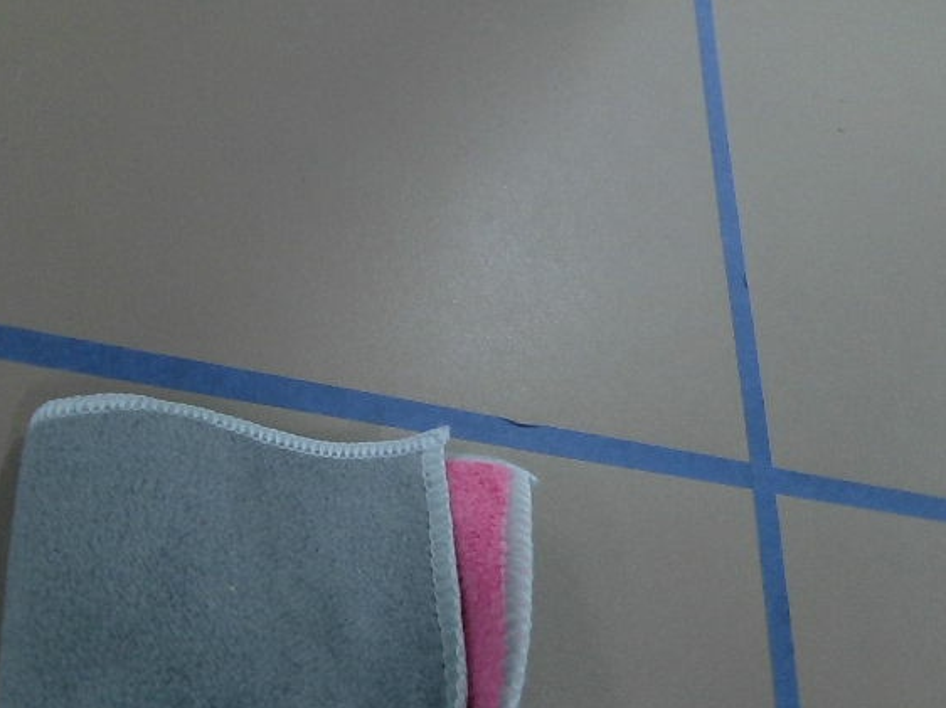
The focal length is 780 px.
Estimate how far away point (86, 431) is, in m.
0.20
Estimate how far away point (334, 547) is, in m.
0.21
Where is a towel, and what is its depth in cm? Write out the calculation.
Position in the image: (231, 621)
Opposite edges: (7, 594), (458, 594)
Size in the image = 458 - 7 = 451 px
True size ≈ 11.0 cm
Distance from the camera = focal length · true size / size in the image = 780 · 11.0 / 451 = 19.0 cm
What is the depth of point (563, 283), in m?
0.28
